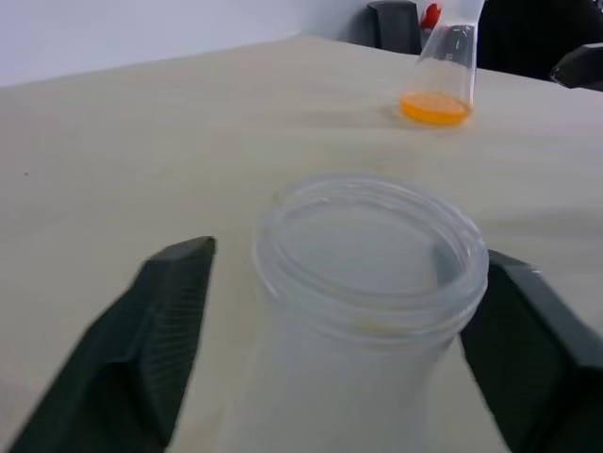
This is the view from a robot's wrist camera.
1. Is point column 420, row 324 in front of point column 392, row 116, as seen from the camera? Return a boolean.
true
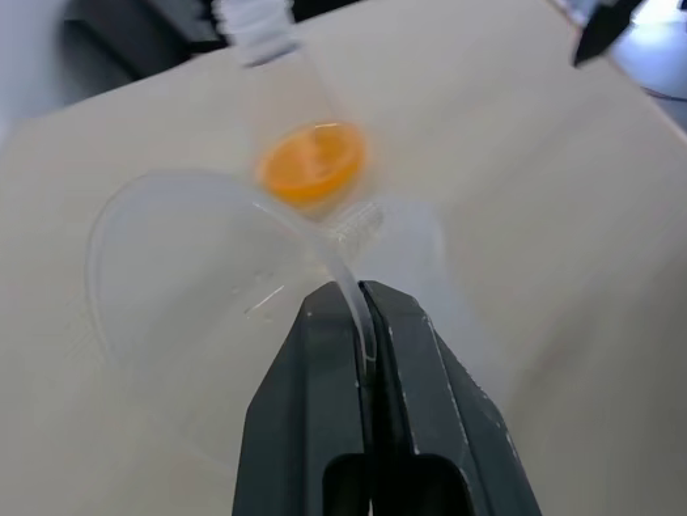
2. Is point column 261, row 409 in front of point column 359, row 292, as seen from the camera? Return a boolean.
true
